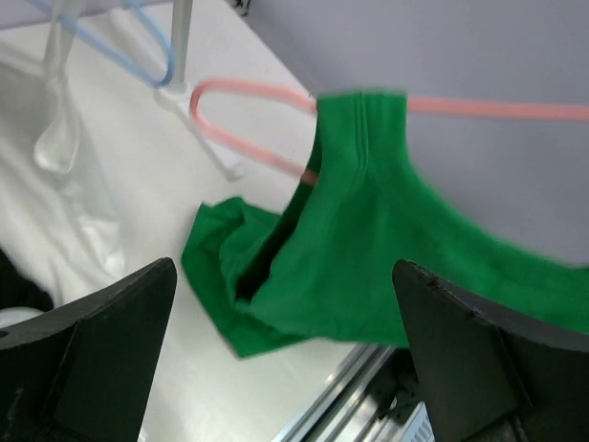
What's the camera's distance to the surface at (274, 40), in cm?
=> roughly 83.7 cm
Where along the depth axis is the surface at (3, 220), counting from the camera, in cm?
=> roughly 40.1 cm
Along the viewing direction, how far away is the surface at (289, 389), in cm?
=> roughly 48.2 cm
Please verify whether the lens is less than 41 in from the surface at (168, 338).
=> yep
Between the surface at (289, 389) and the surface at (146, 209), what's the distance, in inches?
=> roughly 12.3 in
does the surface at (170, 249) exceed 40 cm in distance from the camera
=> yep
